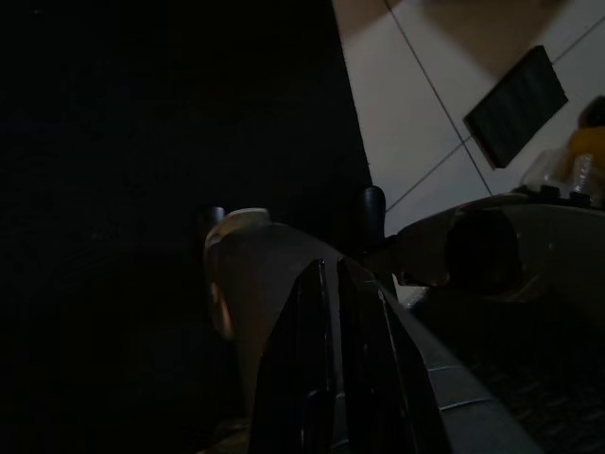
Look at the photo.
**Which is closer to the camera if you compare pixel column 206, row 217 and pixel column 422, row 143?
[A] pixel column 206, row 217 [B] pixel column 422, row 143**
A

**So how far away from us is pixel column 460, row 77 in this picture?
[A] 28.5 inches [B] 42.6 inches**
A

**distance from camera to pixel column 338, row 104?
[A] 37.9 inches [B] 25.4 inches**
B

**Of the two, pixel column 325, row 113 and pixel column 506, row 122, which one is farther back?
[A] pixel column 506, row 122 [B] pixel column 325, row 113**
A

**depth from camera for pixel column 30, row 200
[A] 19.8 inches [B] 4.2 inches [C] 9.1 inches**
A

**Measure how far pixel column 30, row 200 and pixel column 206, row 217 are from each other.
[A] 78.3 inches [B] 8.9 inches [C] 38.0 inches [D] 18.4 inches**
B

